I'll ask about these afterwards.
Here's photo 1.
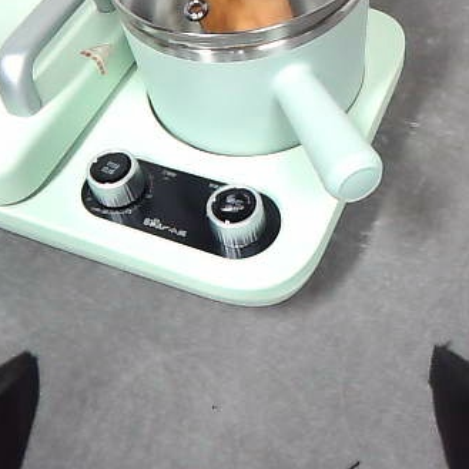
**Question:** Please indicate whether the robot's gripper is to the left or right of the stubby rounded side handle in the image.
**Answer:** Left.

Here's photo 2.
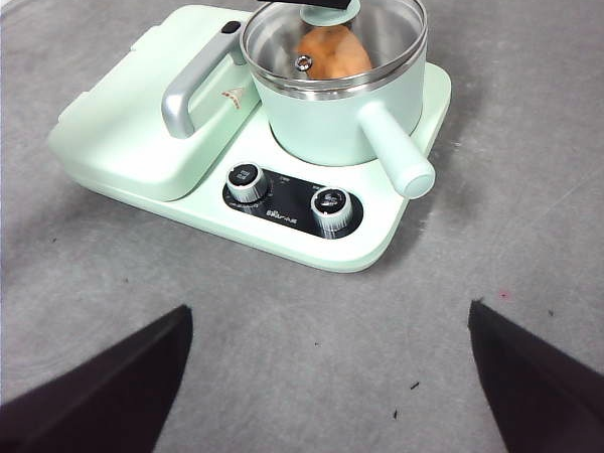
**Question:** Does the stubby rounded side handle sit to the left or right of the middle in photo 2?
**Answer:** Right.

